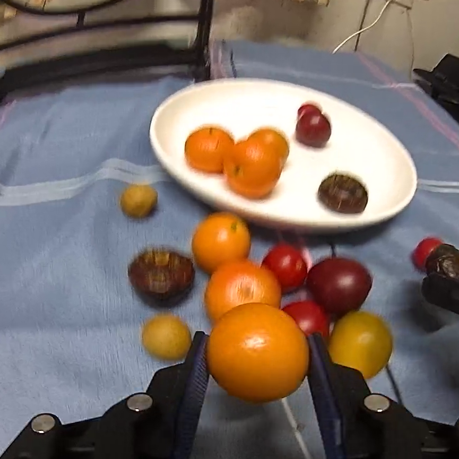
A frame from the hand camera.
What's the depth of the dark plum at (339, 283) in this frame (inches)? Close to 7.3 inches.
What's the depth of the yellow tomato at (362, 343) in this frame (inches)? Close to 6.5 inches.
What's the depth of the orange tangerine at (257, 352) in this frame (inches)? Close to 3.9 inches.
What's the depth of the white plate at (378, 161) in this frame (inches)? Close to 12.8 inches.
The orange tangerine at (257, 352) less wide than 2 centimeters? no
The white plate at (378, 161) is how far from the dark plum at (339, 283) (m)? About 0.202 meters, straight-line.
